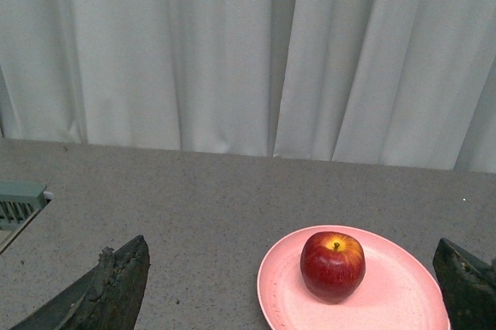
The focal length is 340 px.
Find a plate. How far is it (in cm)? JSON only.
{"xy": [385, 326], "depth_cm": 39.9}
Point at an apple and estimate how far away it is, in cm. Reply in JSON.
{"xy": [333, 265], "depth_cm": 39.0}
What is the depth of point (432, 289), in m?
0.427
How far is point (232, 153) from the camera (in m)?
0.756
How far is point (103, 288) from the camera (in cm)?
7.5
